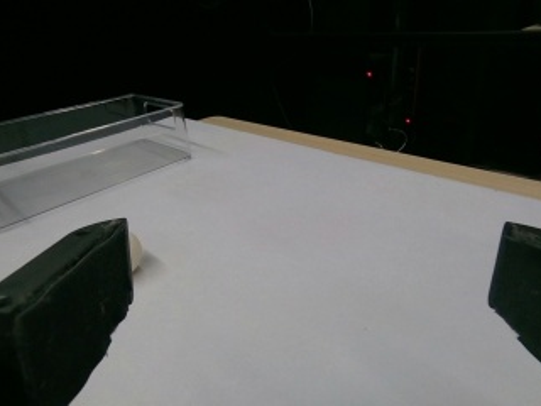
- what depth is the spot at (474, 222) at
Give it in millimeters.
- 326 mm
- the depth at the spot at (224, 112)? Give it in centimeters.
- 122.7 cm
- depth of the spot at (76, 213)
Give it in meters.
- 0.410 m
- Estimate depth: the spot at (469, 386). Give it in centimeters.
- 19.1 cm
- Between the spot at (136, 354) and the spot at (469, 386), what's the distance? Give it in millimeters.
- 193 mm
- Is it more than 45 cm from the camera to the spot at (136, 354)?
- no
